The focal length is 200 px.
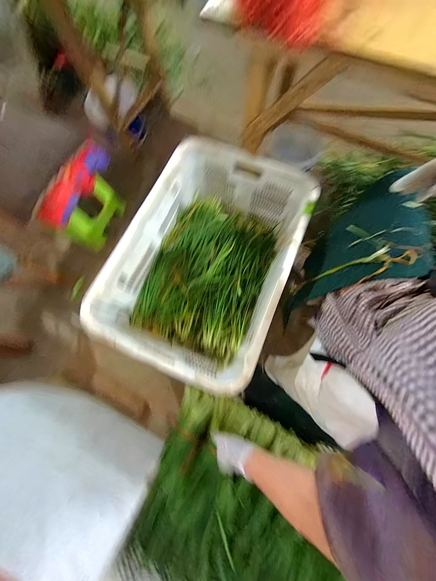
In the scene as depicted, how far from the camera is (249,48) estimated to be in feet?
1.480

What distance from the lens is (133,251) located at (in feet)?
2.264

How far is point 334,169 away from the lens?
3.478ft

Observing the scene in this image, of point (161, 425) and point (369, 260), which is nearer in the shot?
point (369, 260)

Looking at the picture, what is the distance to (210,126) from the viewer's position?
1.353 meters

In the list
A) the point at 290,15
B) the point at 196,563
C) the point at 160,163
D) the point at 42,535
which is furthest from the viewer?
the point at 160,163

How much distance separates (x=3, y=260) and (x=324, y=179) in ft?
4.700

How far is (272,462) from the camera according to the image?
0.368 m

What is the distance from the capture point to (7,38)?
3.201 feet

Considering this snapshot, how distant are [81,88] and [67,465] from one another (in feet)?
6.065

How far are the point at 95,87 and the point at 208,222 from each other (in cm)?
83.4

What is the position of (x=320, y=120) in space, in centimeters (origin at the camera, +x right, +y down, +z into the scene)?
(46.1, -76.7, 88.3)

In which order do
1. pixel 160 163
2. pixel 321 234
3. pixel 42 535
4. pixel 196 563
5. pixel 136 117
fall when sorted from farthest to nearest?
1. pixel 160 163
2. pixel 136 117
3. pixel 321 234
4. pixel 196 563
5. pixel 42 535

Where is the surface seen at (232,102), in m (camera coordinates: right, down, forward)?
(0.098, -1.278, 1.331)

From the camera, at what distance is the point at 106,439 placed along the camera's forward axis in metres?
0.609

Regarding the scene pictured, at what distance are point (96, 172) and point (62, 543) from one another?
1025mm

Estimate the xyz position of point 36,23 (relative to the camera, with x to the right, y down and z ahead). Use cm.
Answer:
(-90.0, -132.7, 97.4)

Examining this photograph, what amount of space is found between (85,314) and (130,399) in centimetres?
44.4

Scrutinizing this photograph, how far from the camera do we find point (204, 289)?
696 mm

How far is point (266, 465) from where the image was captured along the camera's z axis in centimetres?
36.3

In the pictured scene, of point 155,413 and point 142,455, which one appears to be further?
point 155,413

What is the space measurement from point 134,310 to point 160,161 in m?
1.022

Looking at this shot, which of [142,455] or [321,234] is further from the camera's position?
[321,234]
